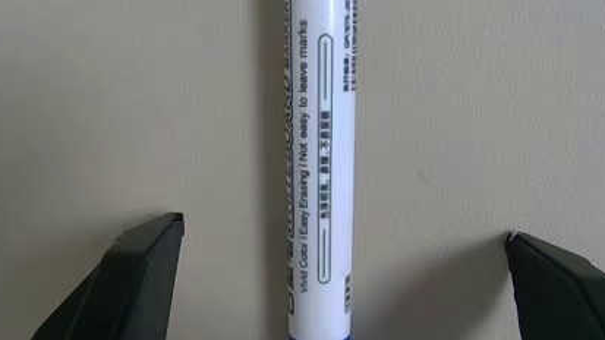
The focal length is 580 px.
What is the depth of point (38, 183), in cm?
14.2
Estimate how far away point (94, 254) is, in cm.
14.7
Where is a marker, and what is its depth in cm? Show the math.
Position in the image: (320, 153)
Opposite edges: (287, 161), (353, 161)
Size in pixels = 353 - 287 = 66 px
True size ≈ 1.4 cm
Depth = focal length × true size / size in pixels = 580 × 1.4 / 66 = 12.3 cm
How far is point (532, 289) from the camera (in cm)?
11.4
